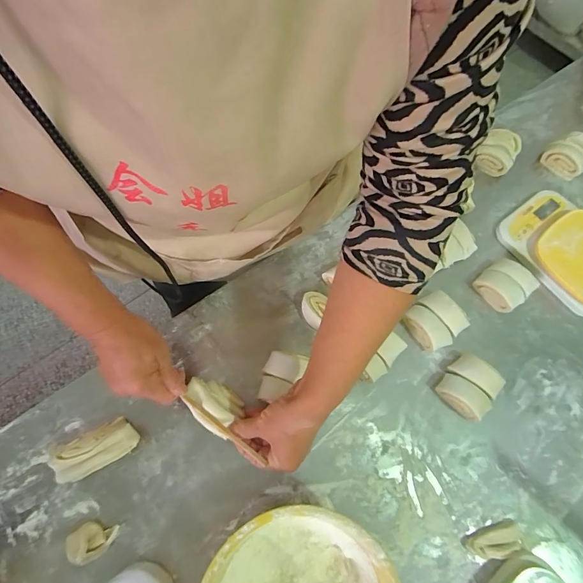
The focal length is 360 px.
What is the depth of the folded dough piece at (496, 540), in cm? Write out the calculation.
Endpoints: (466, 549), (520, 530)
True size ~ 7.0 cm
Apparent size = sqrt((520 - 466)**2 + (549 - 530)**2) = 57 px
Depth = focal length * true size / apparent size = 360 * 7.0 / 57 = 44.2 cm
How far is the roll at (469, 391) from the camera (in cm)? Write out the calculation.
Endpoints: (445, 369), (493, 401)
True size ~ 8.1 cm
Apparent size = sqrt((493 - 445)**2 + (401 - 369)**2) = 58 px
Depth = focal length * true size / apparent size = 360 * 8.1 / 58 = 50.3 cm
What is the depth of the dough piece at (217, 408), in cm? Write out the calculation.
Endpoints: (187, 385), (243, 415)
True size ~ 8.2 cm
Apparent size = sqrt((243 - 187)**2 + (415 - 385)**2) = 64 px
Depth = focal length * true size / apparent size = 360 * 8.2 / 64 = 46.1 cm
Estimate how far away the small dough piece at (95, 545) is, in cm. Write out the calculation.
Endpoints: (70, 563), (118, 525)
True size ~ 7.2 cm
Apparent size = sqrt((118 - 70)**2 + (563 - 525)**2) = 61 px
Depth = focal length * true size / apparent size = 360 * 7.2 / 61 = 42.5 cm
